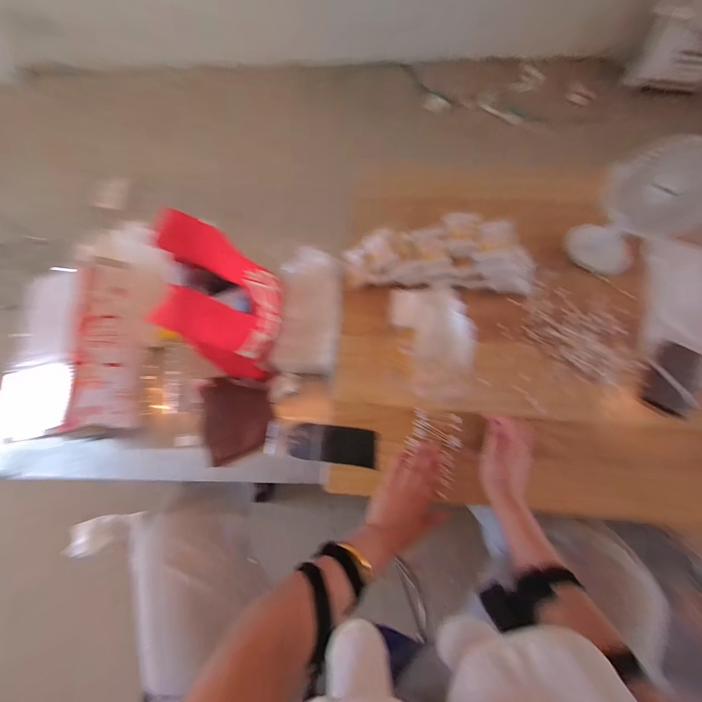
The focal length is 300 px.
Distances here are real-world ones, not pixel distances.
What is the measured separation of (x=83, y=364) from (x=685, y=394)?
1.026 meters

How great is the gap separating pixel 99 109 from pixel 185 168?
0.947ft

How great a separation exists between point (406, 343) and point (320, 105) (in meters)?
1.333

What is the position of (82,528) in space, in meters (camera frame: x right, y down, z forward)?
(-0.807, 0.533, 0.890)

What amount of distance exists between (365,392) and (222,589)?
0.359 meters

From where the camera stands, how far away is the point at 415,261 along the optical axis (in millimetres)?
552

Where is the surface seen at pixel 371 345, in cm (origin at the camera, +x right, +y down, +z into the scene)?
(4.0, -1.0, 56.1)

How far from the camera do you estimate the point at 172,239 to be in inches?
16.41

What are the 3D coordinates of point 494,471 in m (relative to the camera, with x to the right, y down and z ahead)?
(0.213, 0.179, 0.440)

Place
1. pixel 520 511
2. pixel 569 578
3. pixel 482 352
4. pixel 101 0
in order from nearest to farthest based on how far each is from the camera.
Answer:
pixel 569 578
pixel 520 511
pixel 482 352
pixel 101 0

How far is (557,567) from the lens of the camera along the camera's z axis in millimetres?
359

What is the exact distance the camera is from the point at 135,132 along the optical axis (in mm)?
1106

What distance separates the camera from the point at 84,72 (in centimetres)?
99.1

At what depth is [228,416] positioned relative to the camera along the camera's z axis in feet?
1.851

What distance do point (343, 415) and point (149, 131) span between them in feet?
4.419

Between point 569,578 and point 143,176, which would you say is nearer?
point 569,578

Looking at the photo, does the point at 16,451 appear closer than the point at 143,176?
Yes

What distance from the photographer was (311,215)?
4.567ft

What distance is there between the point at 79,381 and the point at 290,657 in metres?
0.552

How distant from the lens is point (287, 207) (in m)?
1.438

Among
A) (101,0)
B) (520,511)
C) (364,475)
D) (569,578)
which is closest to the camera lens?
(569,578)

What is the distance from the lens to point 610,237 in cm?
59.1
